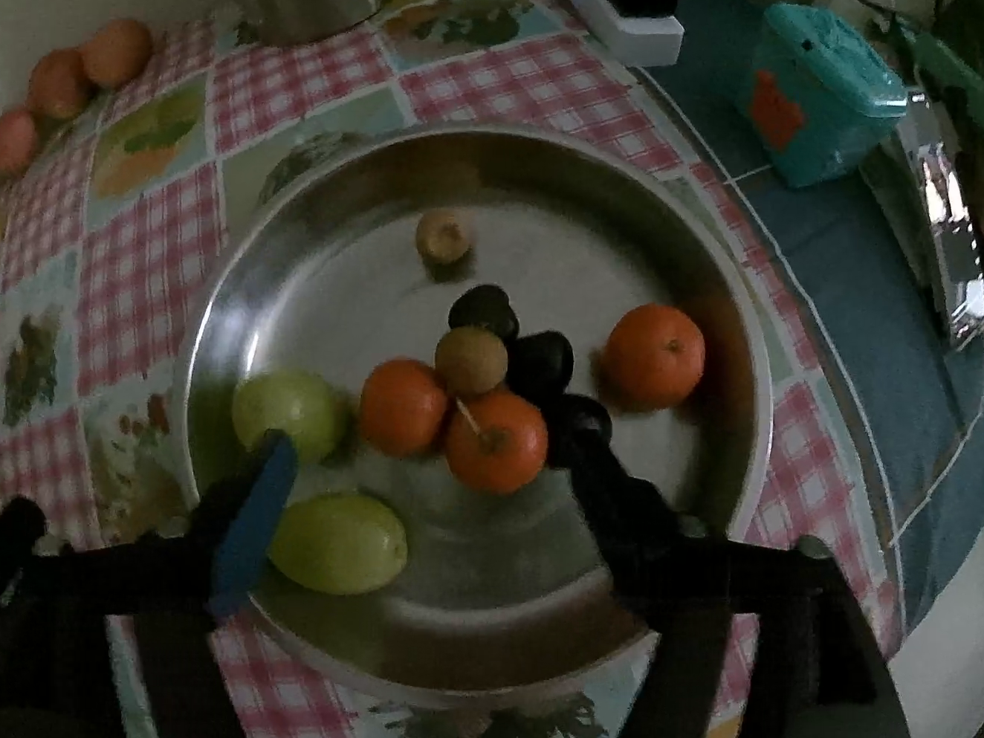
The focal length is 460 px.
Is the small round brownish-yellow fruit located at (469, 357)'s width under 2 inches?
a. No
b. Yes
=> b
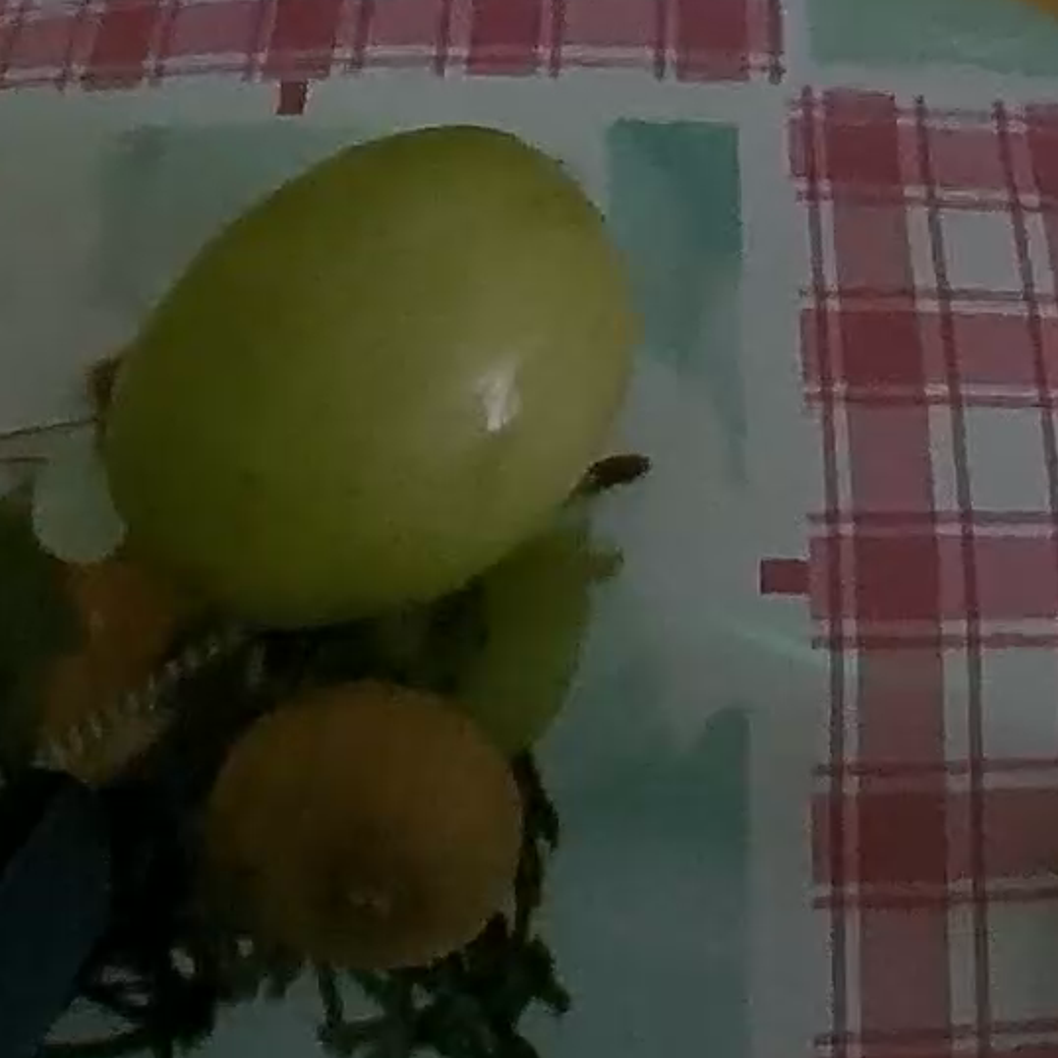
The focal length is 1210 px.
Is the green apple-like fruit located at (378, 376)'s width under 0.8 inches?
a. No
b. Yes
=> a
